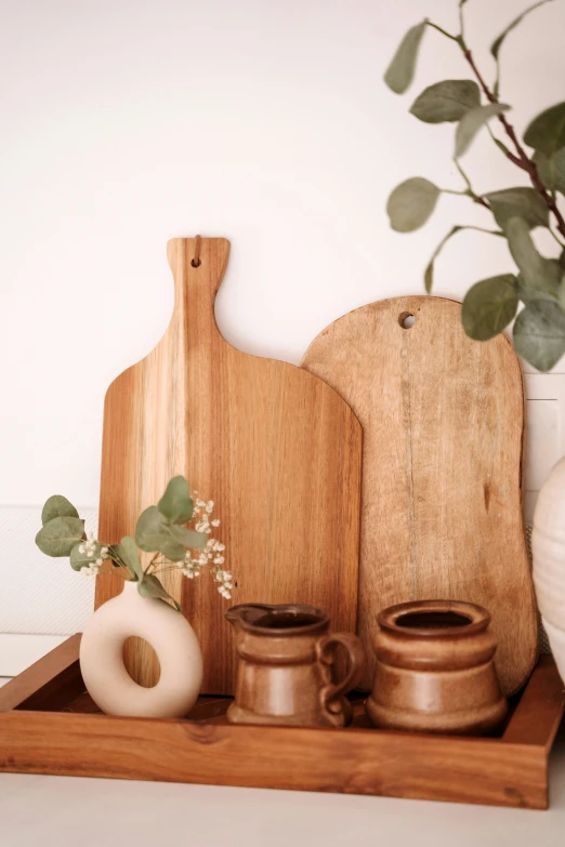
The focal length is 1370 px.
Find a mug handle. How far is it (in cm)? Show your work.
Position in the image: (347, 680)
Edge pixels: (337, 725), (342, 633)
Span in pixels = √((342 − 337)² + (725 − 633)²) = 92 px
Real span ≈ 6.9 cm
Distance = focal length × real span / span in pixels = 1370 × 6.9 / 92 = 102.8 cm
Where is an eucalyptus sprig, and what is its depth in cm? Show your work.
Position in the image: (148, 539)
Edge pixels: (36, 537), (224, 545)
Span in pixels = √((224 − 36)² + (545 − 537)²) = 188 px
Real span ≈ 15.2 cm
Distance = focal length × real span / span in pixels = 1370 × 15.2 / 188 = 110.8 cm
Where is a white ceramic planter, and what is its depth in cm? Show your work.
Position in the image: (163, 645)
Edge pixels: (103, 605), (182, 716)
Span in pixels = √((182 − 103)² + (716 − 605)²) = 136 px
Real span ≈ 10.8 cm
Distance = focal length × real span / span in pixels = 1370 × 10.8 / 136 = 108.8 cm
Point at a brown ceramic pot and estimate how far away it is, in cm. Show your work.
Position in the image: (435, 670)
Edge pixels: (406, 603), (464, 733)
Span in pixels = √((464 − 406)² + (733 − 603)²) = 142 px
Real span ≈ 10.6 cm
Distance = focal length × real span / span in pixels = 1370 × 10.6 / 142 = 102.3 cm
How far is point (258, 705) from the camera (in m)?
1.026
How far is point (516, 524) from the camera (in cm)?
114.8
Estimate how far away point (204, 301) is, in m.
1.230
